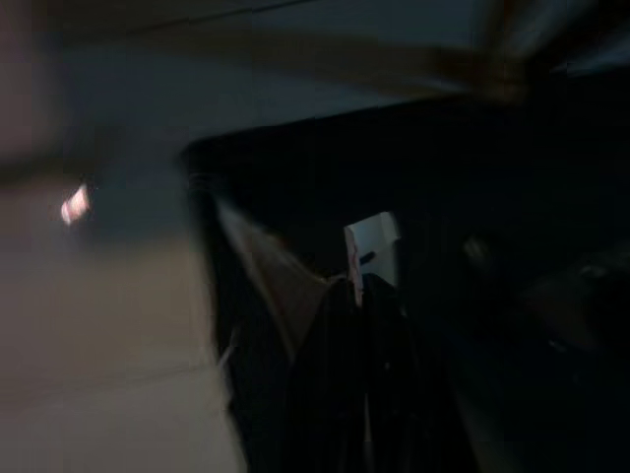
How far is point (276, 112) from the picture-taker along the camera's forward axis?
650mm

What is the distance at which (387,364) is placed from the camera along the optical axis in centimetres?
7.8

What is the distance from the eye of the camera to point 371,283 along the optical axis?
104 mm

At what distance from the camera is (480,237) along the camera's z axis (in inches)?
25.51

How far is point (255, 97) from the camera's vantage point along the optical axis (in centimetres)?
63.0

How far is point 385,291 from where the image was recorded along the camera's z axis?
0.100 metres

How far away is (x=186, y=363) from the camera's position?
600 mm

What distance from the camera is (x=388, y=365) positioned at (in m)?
0.078

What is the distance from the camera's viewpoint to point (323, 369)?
0.252ft
